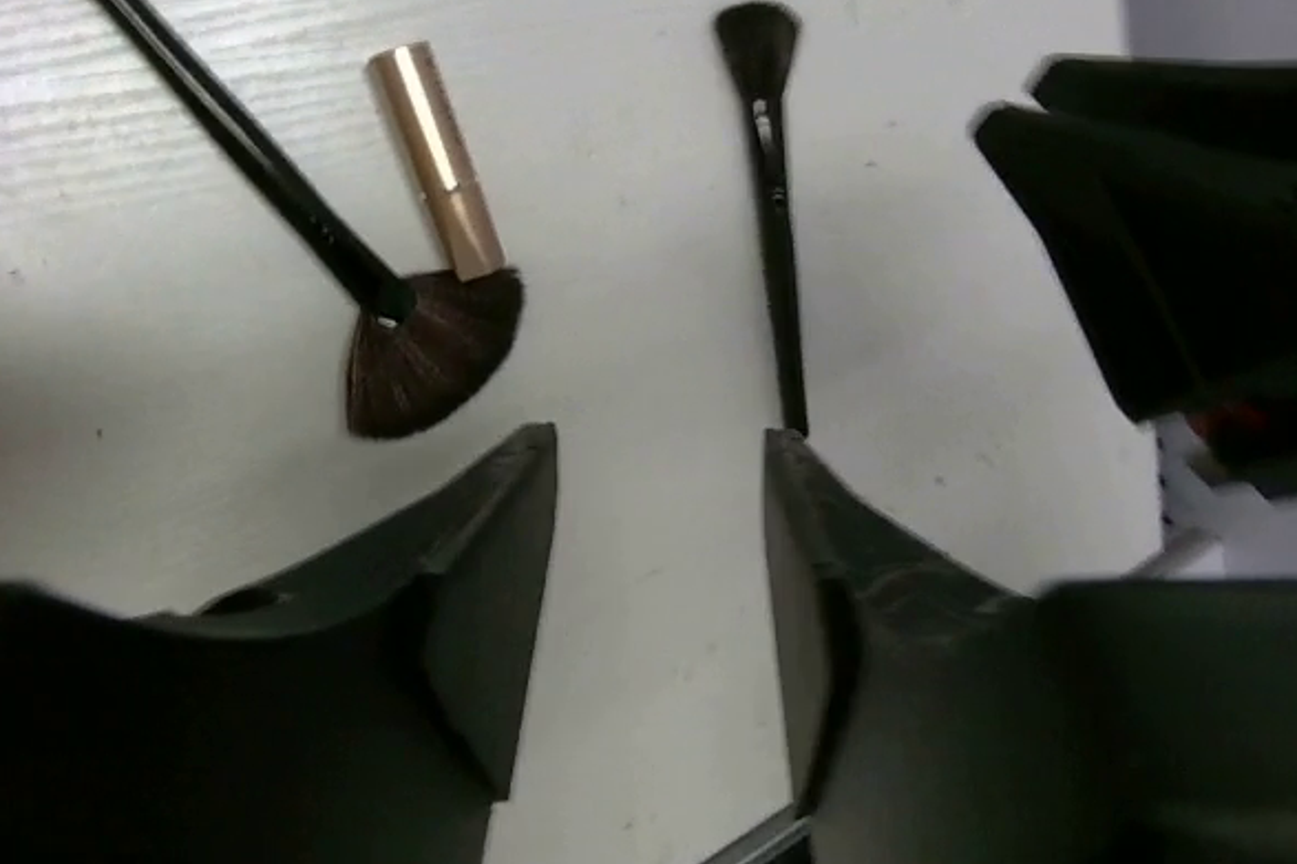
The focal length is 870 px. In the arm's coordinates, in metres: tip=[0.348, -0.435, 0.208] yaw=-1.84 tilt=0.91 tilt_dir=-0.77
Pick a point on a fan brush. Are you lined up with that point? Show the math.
Fan brush: pixel (429, 352)
Where the gripper would land if it went straight down: (410, 343)
Error right in the picture ~ 0.006 m
Error up in the picture ~ -0.003 m
Picture right, in the arm's axes = (cos(yaw), sin(yaw)) = (cos(-1.84), sin(-1.84)) = (-0.266, -0.964)
Picture up, in the arm's axes = (-sin(yaw), cos(yaw)) = (0.964, -0.266)
Move = error right * picture right + error up * picture up = 0.006 * (-0.266, -0.964) + (-0.003) * (0.964, -0.266) = (-0.004, -0.005) m
Goal = tip + move = (0.348, -0.435) + (-0.004, -0.005) = (0.344, -0.440) m
Distance to move = sqrt((-0.004)**2 + (-0.005)**2) = 0.006 m
Lined up (within 0.02 m)? 0.006 < 0.02, so yes
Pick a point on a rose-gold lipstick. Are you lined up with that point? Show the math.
Rose-gold lipstick: pixel (436, 162)
Where the gripper would land if it went straight down: (410, 343)
Error right in the picture ~ 0.008 m
Error up in the picture ~ 0.061 m
Picture right, in the arm's axes = (cos(yaw), sin(yaw)) = (cos(-1.84), sin(-1.84)) = (-0.266, -0.964)
Picture up, in the arm's axes = (-sin(yaw), cos(yaw)) = (0.964, -0.266)
Move = error right * picture right + error up * picture up = 0.008 * (-0.266, -0.964) + 0.061 * (0.964, -0.266) = (0.057, -0.024) m
Goal = tip + move = (0.348, -0.435) + (0.057, -0.024) = (0.405, -0.459) m
Distance to move = sqrt(0.057**2 + (-0.024)**2) = 0.062 m
Lined up (within 0.02 m)? 0.062 >= 0.02, so no
